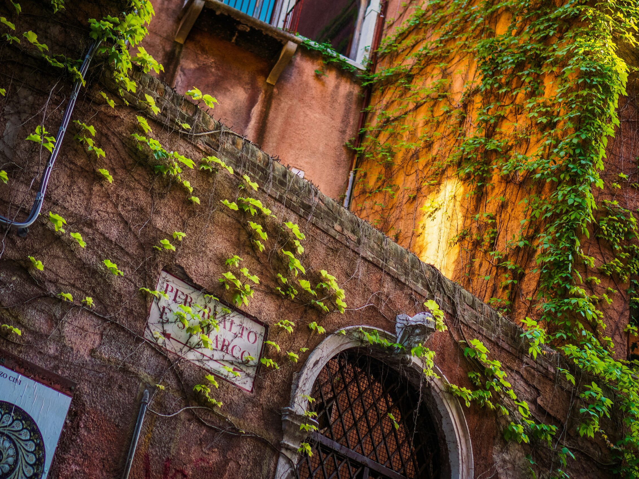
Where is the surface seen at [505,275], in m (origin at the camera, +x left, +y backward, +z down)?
(-2.07, -8.32, 0.40)

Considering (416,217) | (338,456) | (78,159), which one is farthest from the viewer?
(416,217)

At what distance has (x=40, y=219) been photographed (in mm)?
4477

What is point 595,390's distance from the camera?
6.91 metres

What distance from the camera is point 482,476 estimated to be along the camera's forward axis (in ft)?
20.2

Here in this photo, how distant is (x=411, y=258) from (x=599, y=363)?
7.07 feet

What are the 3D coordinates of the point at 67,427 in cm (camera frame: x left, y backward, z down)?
(143, -423, 107)

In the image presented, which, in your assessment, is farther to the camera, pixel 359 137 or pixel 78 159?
pixel 359 137

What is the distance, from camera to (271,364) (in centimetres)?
524

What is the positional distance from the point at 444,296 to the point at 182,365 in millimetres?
2641

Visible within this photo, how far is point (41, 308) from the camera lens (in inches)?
171

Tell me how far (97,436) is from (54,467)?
31 centimetres

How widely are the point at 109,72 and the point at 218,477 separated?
2784 mm

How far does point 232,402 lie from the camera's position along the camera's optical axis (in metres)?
5.04

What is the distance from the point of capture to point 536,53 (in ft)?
30.1

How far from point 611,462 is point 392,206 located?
14.9 feet

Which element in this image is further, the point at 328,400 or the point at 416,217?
the point at 416,217

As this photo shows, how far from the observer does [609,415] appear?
6.86 meters

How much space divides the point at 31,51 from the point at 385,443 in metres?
3.95

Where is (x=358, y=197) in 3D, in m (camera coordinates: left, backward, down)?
(-0.56, -10.80, -0.61)

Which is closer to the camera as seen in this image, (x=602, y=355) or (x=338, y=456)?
(x=338, y=456)

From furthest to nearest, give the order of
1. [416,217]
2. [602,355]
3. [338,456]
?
[416,217] > [602,355] > [338,456]

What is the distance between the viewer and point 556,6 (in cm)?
928
